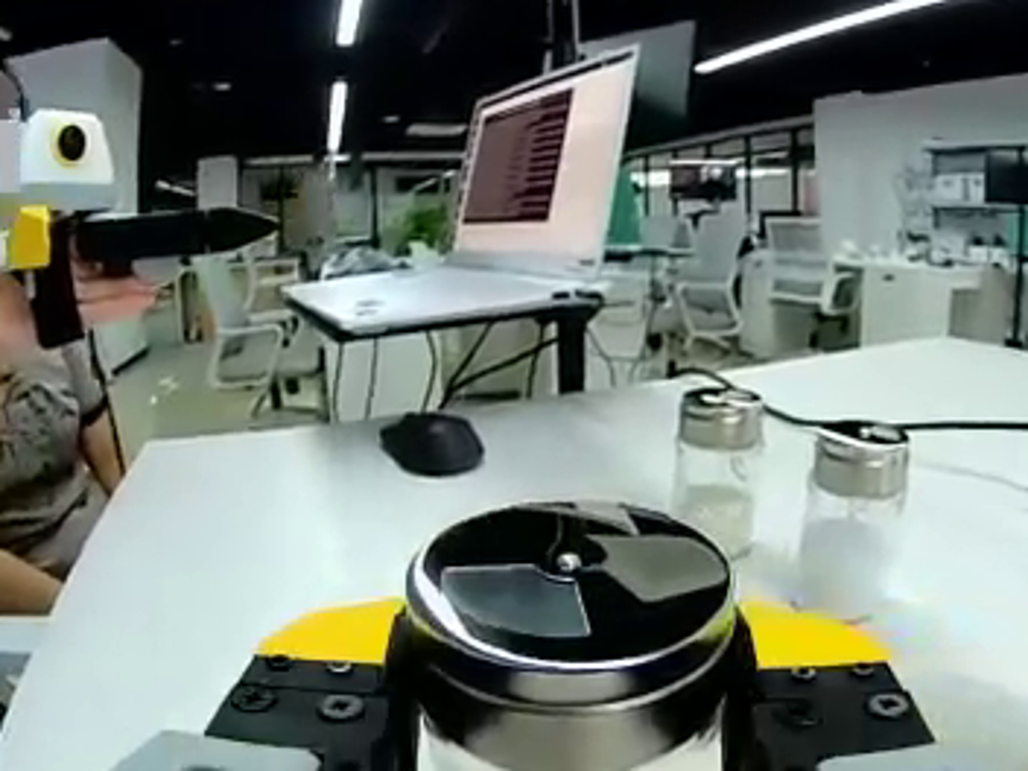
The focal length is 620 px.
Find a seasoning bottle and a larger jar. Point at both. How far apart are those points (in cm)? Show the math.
Seasoning bottle: pixel (719, 419), depth ≈ 30.5 cm
Larger jar: pixel (570, 626), depth ≈ 7.9 cm
Offset in the image plane ≈ 7.4 cm
Depth offset = 30.5 − 7.9 = 22.6 cm
Straight-line distance = √(offset in the image plane² + depth offset²) = √(7.4² + 22.6²) = 23.8 cm
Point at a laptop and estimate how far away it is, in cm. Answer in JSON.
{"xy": [544, 141], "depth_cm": 68.7}
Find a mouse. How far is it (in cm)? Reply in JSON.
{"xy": [436, 448], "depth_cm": 44.9}
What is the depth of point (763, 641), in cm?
8.4
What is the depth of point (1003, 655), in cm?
19.7
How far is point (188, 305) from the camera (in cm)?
469.0
